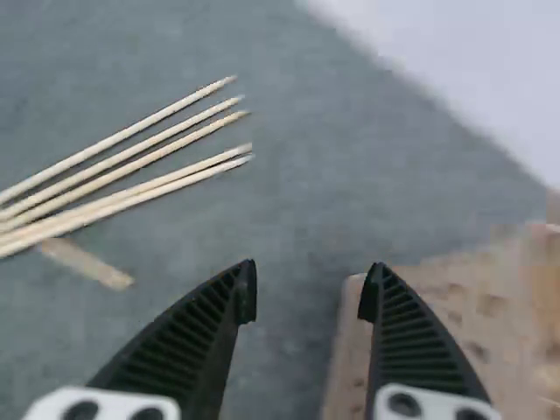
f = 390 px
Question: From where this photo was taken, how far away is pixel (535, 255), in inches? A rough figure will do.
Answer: 7in

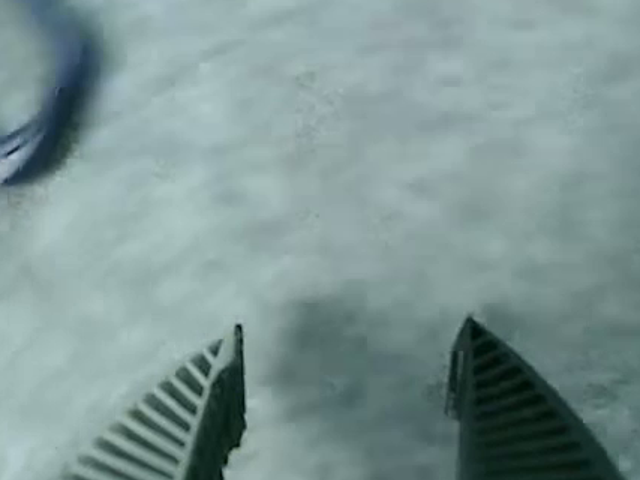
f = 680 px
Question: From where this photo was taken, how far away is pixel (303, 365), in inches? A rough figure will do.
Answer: 5in

